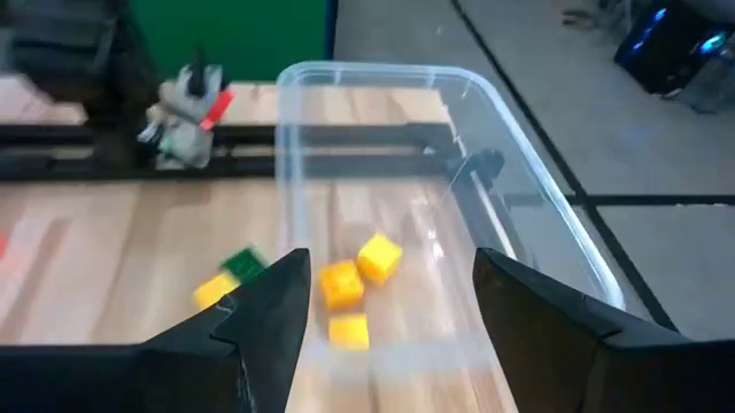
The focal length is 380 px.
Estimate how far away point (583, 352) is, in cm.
6.3
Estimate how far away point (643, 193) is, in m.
1.84
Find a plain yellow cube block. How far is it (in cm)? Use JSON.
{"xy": [342, 288], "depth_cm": 32.3}
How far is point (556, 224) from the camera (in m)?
0.25
